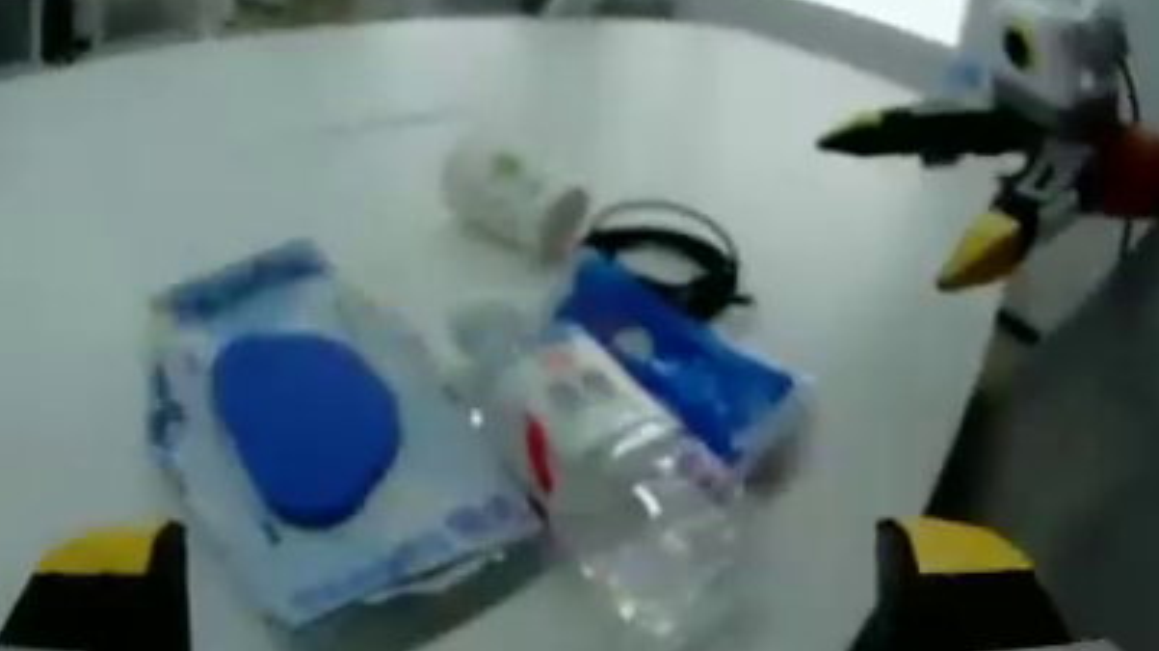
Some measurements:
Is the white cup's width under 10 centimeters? Yes.
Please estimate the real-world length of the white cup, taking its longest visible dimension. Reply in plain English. The estimate for the length of the white cup is 10 centimeters.
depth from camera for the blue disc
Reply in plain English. The camera depth at the blue disc is 24 centimeters.
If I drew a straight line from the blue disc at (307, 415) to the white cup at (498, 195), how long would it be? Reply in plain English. The distance separating the blue disc at (307, 415) and the white cup at (498, 195) is roughly 20 centimeters.
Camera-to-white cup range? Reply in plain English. The photo places the white cup at a depth of 38 centimeters.
